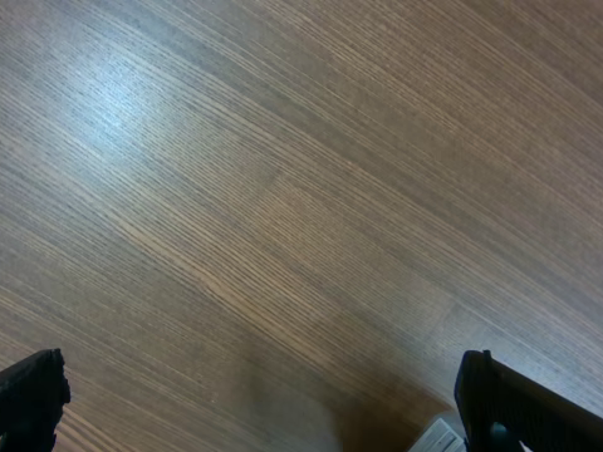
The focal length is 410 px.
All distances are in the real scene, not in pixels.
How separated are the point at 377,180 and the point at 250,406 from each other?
18.7cm

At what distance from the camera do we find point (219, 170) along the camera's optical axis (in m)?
0.281

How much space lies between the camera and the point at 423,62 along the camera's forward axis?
30.6 centimetres

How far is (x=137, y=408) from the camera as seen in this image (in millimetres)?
277

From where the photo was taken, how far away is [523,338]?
32.7cm

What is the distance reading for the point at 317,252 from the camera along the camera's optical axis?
0.296 m

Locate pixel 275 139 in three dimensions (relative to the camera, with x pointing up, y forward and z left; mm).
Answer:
(61, 288, 19)

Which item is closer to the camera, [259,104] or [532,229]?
[259,104]

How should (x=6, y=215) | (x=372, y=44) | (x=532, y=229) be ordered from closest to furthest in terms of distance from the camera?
(x=6, y=215) < (x=372, y=44) < (x=532, y=229)

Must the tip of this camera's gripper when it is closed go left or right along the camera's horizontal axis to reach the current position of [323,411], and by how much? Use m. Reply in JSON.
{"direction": "right", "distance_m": 0.025}

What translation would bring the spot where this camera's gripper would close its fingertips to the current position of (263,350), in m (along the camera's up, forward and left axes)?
(-0.056, 0.196, 0.018)

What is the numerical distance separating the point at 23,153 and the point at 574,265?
412 mm

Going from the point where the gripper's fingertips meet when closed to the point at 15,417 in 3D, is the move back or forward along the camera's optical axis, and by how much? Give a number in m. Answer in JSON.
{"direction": "back", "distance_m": 0.022}

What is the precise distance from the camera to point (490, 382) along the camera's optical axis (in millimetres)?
85

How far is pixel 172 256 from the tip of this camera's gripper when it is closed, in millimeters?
200

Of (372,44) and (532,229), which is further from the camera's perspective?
(532,229)

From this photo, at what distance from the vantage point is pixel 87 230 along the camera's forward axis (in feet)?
0.874

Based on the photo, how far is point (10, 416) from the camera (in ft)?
0.233

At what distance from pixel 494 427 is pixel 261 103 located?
0.807ft

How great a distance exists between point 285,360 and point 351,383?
0.171 feet

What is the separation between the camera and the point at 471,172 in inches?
12.40

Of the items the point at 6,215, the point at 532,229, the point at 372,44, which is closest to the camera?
the point at 6,215

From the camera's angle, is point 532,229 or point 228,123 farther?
point 532,229

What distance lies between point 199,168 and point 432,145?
6.72 inches

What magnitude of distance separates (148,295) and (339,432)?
172 millimetres

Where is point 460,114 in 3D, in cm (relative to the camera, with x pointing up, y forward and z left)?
(8.2, 31.2, -11.6)

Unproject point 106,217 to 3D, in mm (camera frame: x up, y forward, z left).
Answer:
(6, 268, 134)
